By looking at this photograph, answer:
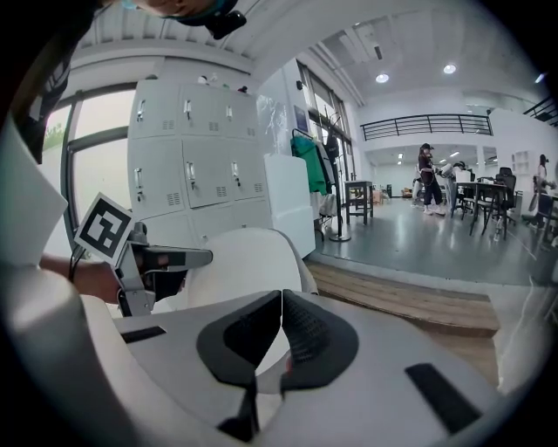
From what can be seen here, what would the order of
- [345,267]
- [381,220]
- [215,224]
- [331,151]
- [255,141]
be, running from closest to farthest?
[215,224]
[255,141]
[345,267]
[331,151]
[381,220]

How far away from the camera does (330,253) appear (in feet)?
4.441

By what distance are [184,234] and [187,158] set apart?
44.4cm

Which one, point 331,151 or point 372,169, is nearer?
point 331,151

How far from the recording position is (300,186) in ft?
4.080

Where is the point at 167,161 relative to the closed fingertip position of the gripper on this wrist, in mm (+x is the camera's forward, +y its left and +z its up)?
(444, 629, 399)

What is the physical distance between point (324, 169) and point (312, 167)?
193 mm

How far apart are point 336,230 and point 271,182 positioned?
1473 mm

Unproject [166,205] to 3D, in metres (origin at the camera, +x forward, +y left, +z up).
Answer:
(0.581, 0.635, 0.103)

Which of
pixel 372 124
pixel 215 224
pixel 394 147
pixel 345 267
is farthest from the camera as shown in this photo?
pixel 372 124

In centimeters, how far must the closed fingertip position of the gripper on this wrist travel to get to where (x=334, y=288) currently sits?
106.7

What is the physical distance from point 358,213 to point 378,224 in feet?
1.328

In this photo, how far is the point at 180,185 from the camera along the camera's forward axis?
62.1 cm

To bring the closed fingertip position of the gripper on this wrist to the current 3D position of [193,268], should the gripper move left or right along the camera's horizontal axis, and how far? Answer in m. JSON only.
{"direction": "left", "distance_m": 0.134}

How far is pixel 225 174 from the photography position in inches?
31.45

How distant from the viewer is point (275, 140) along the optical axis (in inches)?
43.74

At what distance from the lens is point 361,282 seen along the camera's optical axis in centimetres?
96.0

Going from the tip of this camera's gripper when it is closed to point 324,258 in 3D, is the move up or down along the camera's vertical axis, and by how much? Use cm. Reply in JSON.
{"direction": "down", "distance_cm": 31.2}

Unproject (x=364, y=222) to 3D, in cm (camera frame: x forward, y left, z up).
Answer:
(211.4, -143.4, 3.9)

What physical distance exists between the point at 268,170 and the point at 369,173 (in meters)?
4.861

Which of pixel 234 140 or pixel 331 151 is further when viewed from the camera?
pixel 331 151

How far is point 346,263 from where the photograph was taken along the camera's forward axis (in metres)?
1.170

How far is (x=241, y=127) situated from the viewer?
823mm

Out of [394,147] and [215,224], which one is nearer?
[215,224]

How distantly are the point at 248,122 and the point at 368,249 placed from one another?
1.666 m

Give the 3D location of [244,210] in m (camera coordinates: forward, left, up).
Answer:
(0.929, 0.276, 0.098)

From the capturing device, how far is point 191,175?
65.5 cm
